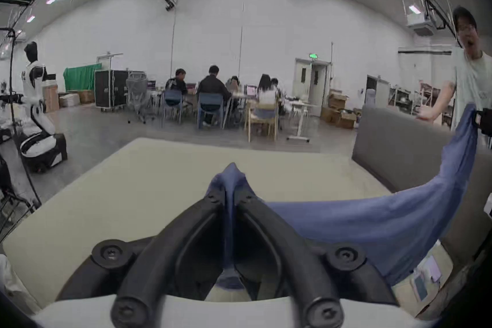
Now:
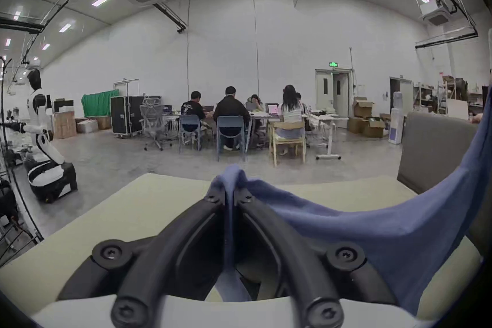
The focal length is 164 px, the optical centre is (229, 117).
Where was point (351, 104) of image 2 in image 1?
[326, 95]
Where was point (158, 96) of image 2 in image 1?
[142, 71]
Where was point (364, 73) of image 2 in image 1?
[342, 68]
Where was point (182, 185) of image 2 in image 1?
[172, 146]
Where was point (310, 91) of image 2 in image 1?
[288, 78]
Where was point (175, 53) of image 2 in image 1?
[161, 30]
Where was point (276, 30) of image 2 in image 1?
[263, 17]
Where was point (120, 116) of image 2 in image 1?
[104, 90]
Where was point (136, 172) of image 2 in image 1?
[123, 142]
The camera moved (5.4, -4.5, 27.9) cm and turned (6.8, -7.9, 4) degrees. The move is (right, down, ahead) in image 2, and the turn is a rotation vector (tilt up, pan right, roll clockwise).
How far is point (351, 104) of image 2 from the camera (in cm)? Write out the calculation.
Match in image 1: (326, 95)
Lens distortion: too large to triangulate
Estimated depth: about 506.5 cm
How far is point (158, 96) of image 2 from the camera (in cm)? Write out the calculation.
Match in image 1: (142, 71)
Lens distortion: too large to triangulate
Estimated depth: about 619.4 cm
